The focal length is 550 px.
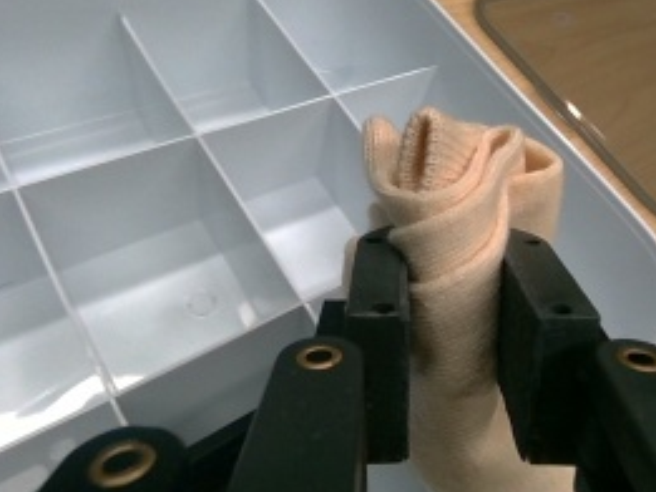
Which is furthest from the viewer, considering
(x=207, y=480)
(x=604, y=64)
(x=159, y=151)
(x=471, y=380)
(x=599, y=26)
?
(x=599, y=26)

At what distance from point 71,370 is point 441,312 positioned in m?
0.171

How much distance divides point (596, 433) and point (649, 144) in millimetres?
340

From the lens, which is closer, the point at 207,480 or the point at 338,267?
the point at 207,480

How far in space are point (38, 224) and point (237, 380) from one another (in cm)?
8.9

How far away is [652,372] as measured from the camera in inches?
2.41

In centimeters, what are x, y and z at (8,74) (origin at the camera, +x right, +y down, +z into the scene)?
(-12.7, -6.9, 23.6)

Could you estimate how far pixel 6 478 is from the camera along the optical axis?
0.160 meters

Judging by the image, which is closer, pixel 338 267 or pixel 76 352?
pixel 76 352

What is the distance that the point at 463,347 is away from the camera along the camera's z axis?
0.292 ft

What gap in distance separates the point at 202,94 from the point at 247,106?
2.4 centimetres

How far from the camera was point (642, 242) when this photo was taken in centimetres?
19.5

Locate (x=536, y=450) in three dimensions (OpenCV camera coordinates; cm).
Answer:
(3.0, 2.9, 7.5)

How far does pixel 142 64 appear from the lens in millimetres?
235

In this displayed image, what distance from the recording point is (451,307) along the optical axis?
87mm

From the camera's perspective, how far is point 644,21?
0.424m

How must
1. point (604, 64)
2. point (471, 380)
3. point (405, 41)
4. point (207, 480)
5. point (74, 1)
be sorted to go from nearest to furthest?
point (207, 480), point (471, 380), point (74, 1), point (405, 41), point (604, 64)

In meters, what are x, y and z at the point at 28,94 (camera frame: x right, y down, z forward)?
(-0.125, -0.064, 0.245)

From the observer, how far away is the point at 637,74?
1.250ft

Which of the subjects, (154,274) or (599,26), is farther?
(599,26)

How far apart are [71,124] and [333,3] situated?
0.461 feet

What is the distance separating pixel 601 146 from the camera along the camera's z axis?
329 millimetres

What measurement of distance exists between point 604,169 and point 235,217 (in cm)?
23.9
